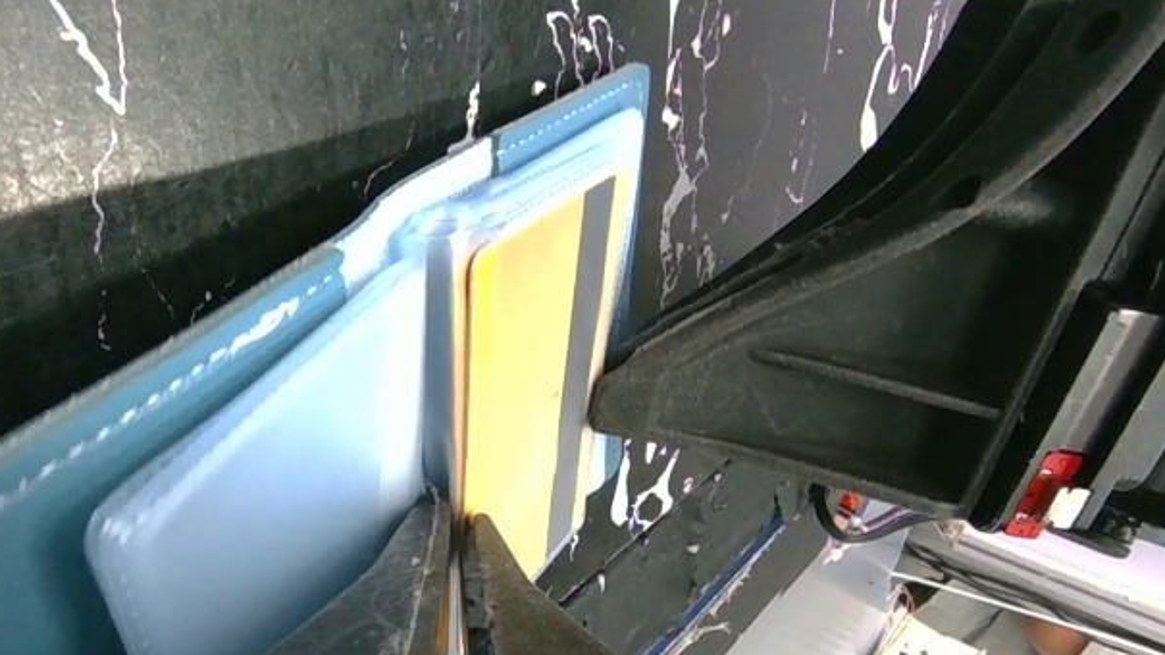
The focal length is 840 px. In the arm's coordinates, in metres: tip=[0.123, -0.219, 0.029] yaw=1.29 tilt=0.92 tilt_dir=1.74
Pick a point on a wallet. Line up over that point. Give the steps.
Wallet: pixel (10, 528)
Going straight down, the gripper lands at: (390, 486)
Gap right in the image ≈ -0.068 m
Gap up in the image ≈ 0.038 m, ignoring height (the point only appears below the landing spot because of the viewpoint)
Image right, in the arm's axes = (cos(yaw), sin(yaw)) = (cos(1.29), sin(1.29)) = (0.277, 0.961)
Image up, in the arm's axes = (-sin(yaw), cos(yaw)) = (-0.961, 0.277)
Move = gap right × image right + gap up × image up = -0.068 × (0.277, 0.961) + 0.038 × (-0.961, 0.277) = (-0.055, -0.055) m
Goal = tip + move = (0.123, -0.219) + (-0.055, -0.055) = (0.068, -0.274) m
Distance to move = √((-0.055)² + (-0.055)²) = 0.078 m
Lined up already (within 0.02 m)? 0.078 ≥ 0.02, so no
